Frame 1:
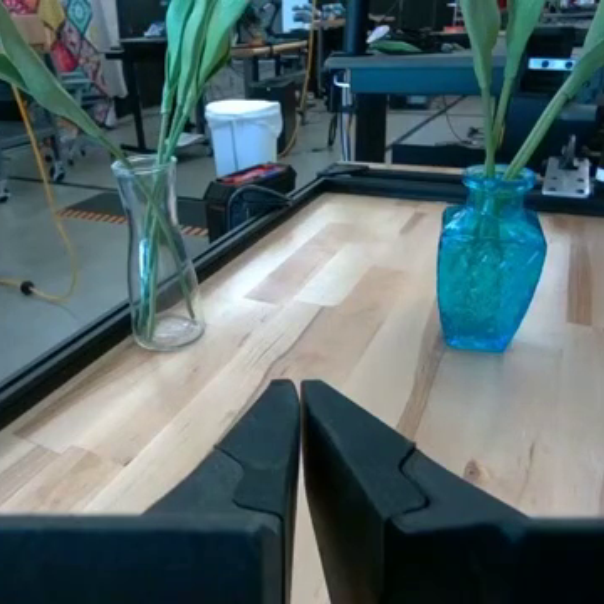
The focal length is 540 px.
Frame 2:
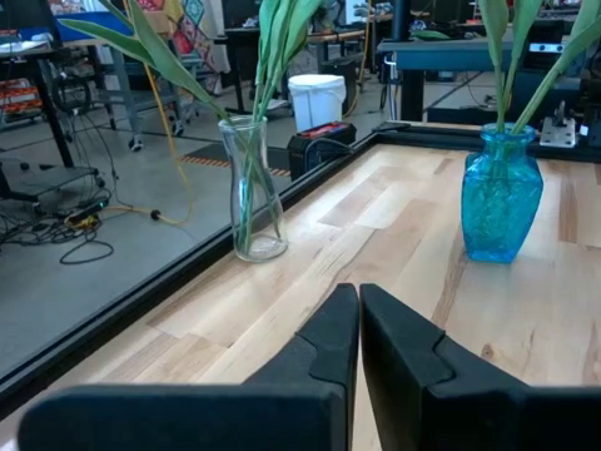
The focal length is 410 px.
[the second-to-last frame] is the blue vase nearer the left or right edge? right
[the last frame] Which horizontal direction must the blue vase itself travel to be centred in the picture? left
